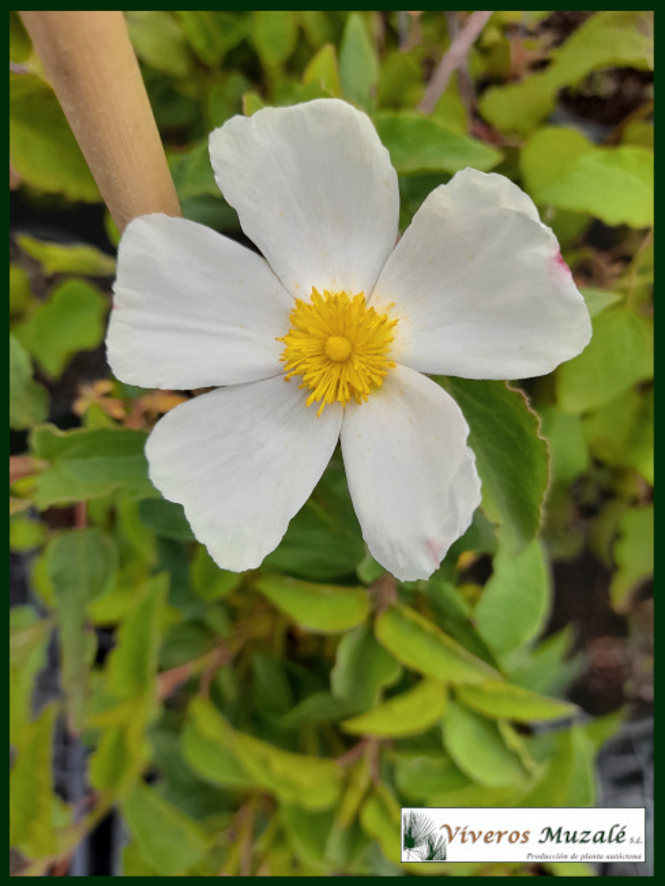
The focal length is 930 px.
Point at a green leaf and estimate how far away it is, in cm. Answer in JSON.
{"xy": [72, 599], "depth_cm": 16.4}
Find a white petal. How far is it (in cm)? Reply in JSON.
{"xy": [480, 286], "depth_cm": 11.9}
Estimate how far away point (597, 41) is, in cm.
15.8
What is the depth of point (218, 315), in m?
0.13
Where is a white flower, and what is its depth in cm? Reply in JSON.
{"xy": [333, 337], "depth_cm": 12.8}
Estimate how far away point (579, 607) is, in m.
0.23
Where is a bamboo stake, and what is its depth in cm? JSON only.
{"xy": [105, 109], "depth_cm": 10.8}
